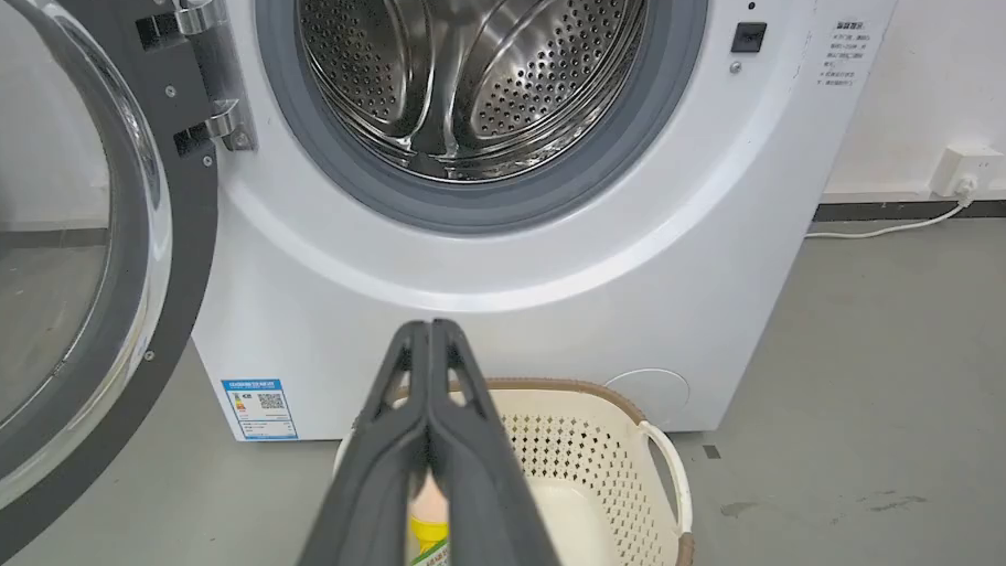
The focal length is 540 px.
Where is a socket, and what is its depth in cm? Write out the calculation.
Location: (969, 160)
Opposite edges: (939, 160), (989, 184)
Apparent size = sqrt((989 - 939)^2 + (184 - 160)^2) = 55 px
Real size ≈ 10.6 cm
Distance from the camera = focal length * real size / apparent size = 540 * 10.6 / 55 = 104.1 cm
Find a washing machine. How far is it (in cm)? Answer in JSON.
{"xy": [389, 55], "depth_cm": 73.3}
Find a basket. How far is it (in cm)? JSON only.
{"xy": [581, 433], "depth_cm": 59.5}
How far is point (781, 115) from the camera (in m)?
0.417
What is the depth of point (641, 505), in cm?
51.6
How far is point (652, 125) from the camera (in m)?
0.446
